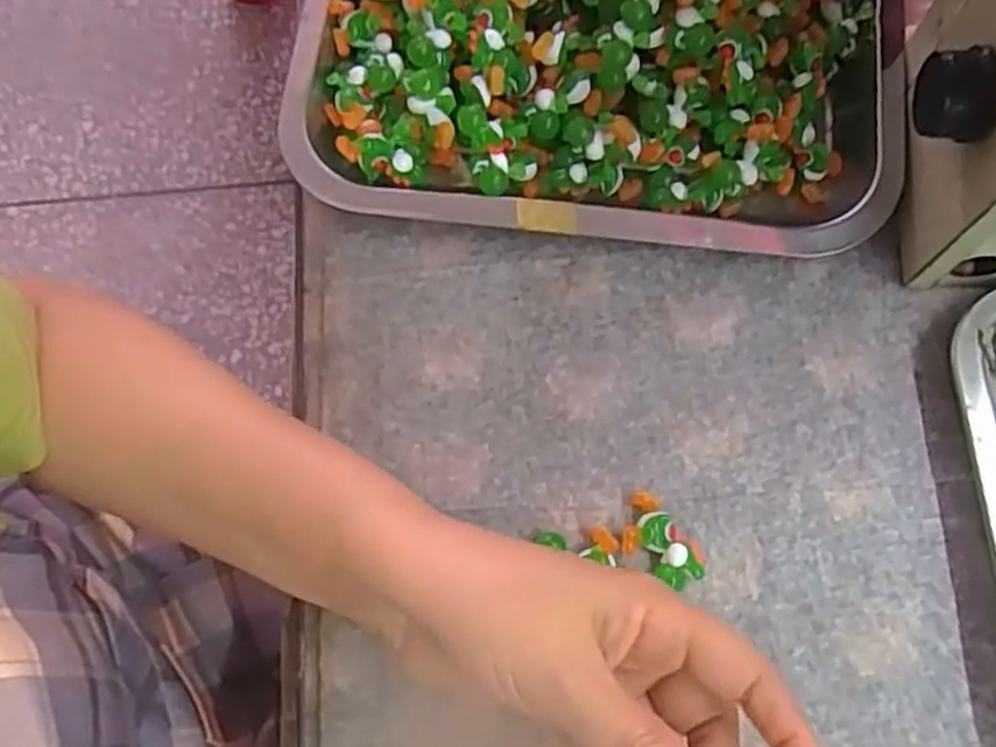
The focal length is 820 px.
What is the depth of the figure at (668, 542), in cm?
31.8
